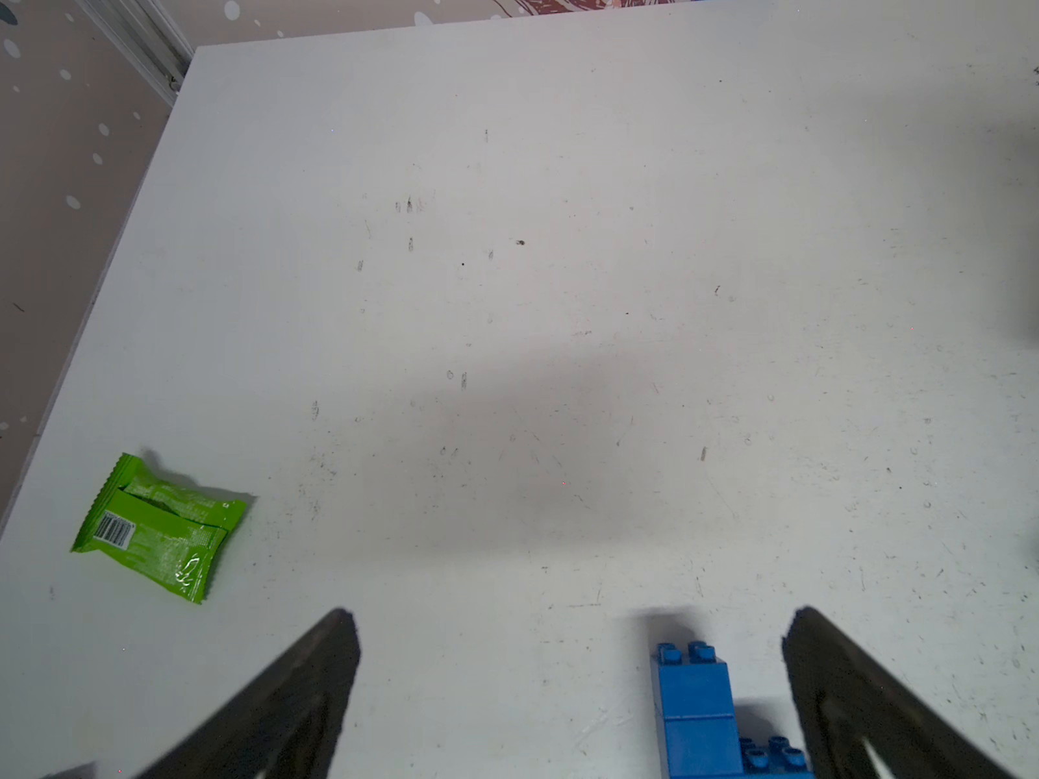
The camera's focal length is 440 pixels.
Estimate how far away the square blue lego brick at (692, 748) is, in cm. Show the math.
Physical size ≈ 3.1 cm
Edges: (666, 750), (739, 746)
Size in the image = √((739 − 666)² + (750 − 746)²) = 73 px
Distance = focal length × physical size ÷ size in the image = 440 × 3.1 ÷ 73 = 18.7 cm
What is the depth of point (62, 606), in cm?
25.0
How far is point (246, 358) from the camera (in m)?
0.30
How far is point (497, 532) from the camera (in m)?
0.25
